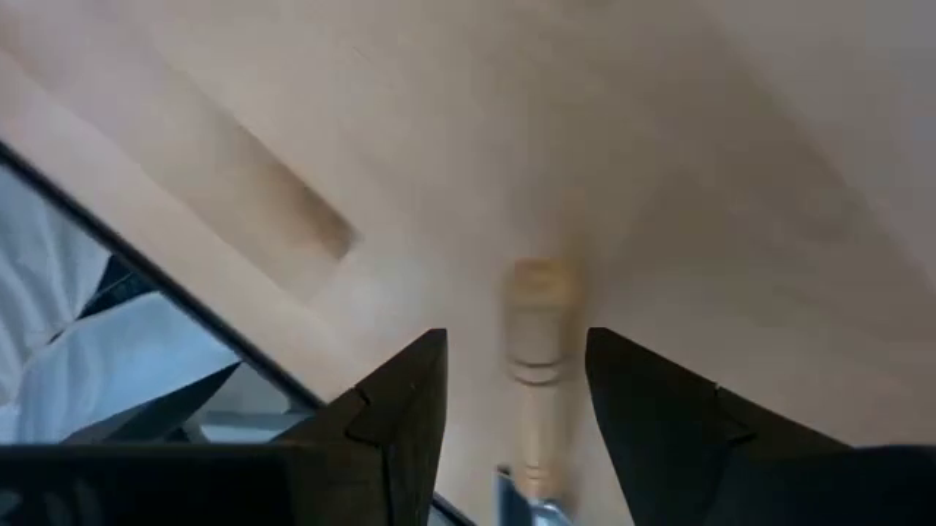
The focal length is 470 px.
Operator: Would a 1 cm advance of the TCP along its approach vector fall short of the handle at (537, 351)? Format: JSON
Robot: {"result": true}
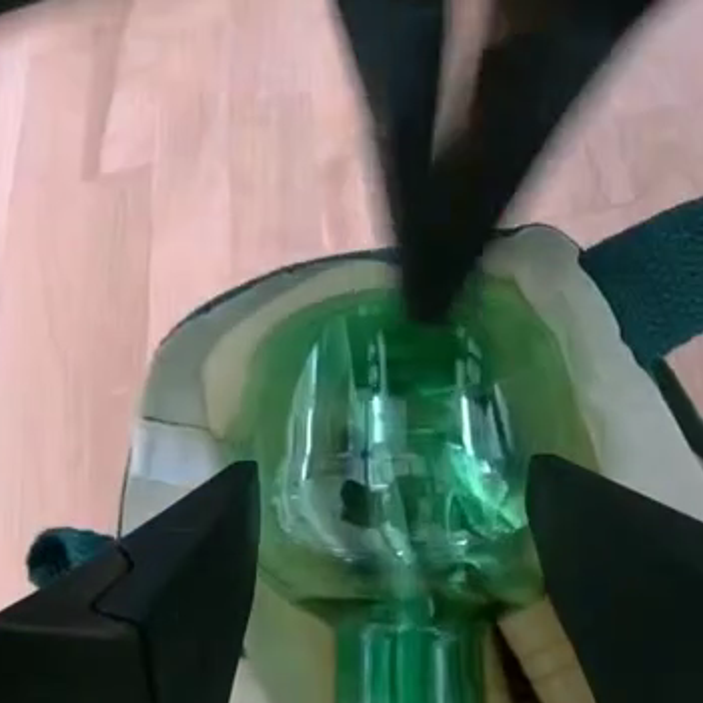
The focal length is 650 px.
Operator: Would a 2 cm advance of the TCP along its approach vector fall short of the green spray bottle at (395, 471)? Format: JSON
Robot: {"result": false}
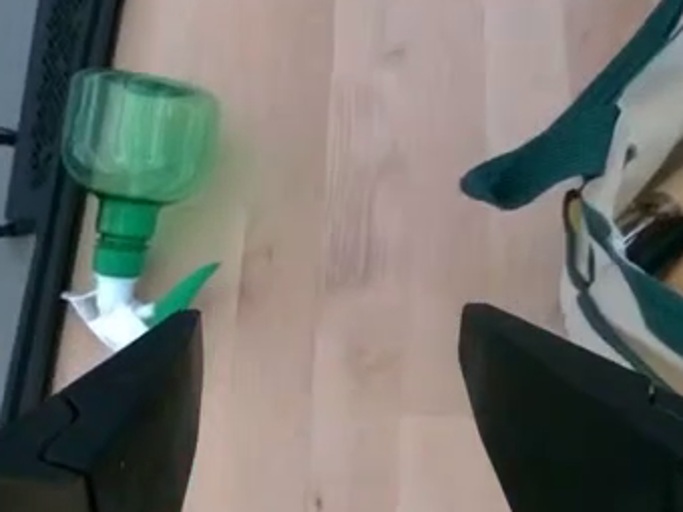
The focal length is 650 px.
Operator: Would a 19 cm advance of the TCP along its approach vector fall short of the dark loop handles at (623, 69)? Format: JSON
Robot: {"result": false}
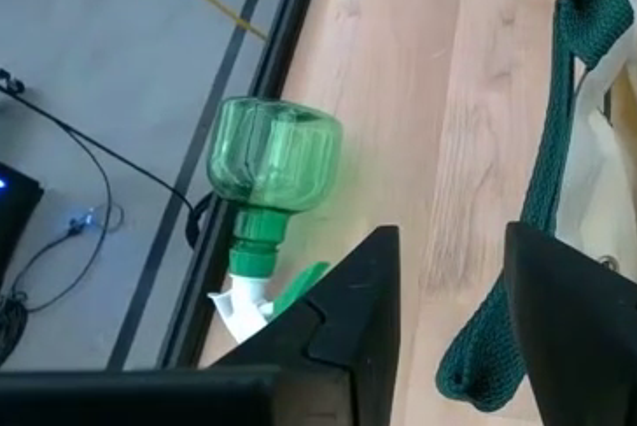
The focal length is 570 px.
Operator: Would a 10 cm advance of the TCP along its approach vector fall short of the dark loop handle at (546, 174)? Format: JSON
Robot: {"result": false}
